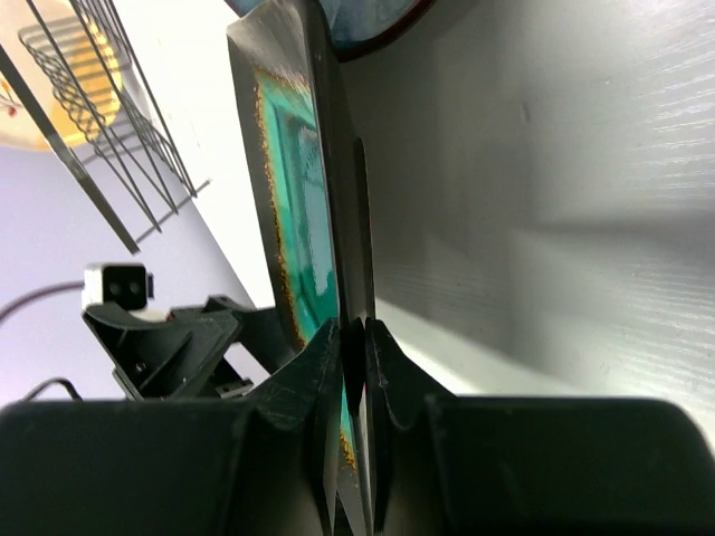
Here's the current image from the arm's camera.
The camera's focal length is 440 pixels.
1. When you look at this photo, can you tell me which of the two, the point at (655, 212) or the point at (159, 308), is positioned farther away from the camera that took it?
the point at (159, 308)
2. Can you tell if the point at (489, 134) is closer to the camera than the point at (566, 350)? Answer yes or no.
yes
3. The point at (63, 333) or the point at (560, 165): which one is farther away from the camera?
the point at (63, 333)
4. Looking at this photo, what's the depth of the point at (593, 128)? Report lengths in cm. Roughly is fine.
11 cm
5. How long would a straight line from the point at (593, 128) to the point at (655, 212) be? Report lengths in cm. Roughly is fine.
3 cm
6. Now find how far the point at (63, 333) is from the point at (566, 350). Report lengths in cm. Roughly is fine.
71 cm
